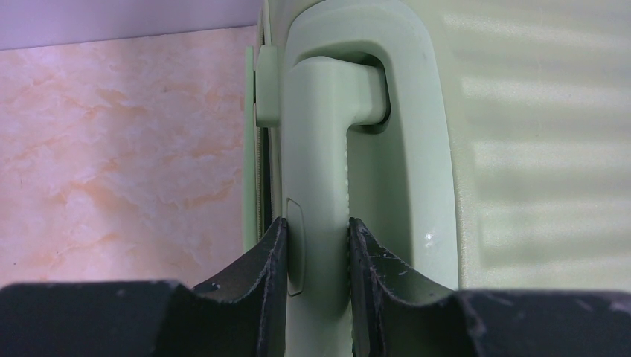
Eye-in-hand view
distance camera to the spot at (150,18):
32.0 cm
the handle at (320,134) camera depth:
13.0 cm
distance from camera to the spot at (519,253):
16.8 cm
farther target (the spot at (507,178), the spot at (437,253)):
The spot at (507,178)
